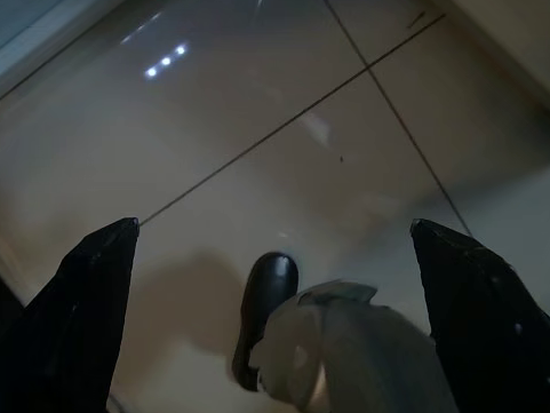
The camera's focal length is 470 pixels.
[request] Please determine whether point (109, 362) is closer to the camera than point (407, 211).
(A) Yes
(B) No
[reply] A
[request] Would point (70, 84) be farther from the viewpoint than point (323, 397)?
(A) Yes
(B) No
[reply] A
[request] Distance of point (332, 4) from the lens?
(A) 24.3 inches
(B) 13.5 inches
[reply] A
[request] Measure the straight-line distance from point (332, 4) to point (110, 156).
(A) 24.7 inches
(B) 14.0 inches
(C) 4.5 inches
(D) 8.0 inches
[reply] B
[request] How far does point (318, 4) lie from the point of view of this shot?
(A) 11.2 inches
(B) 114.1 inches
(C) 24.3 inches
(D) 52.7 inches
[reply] C
